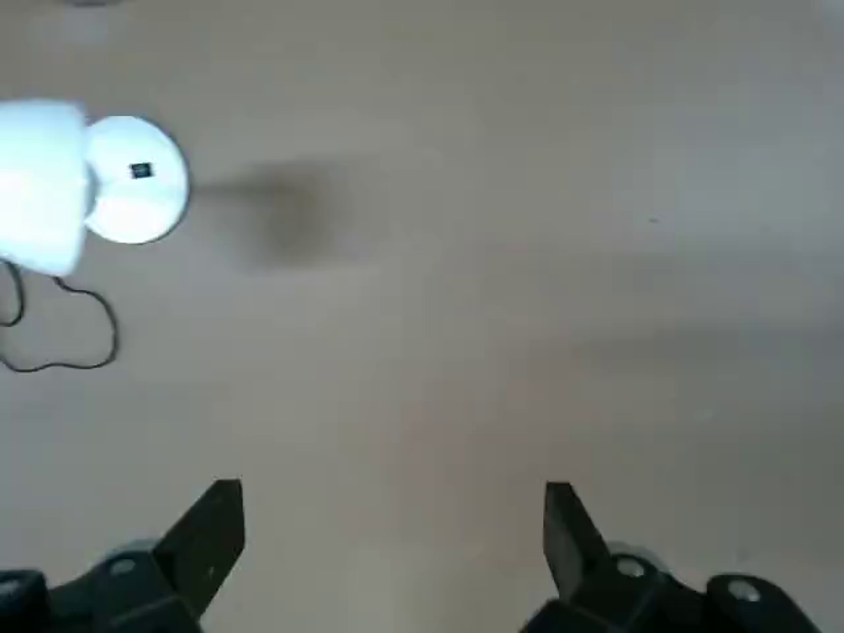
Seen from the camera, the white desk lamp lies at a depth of fifty-four centimetres.
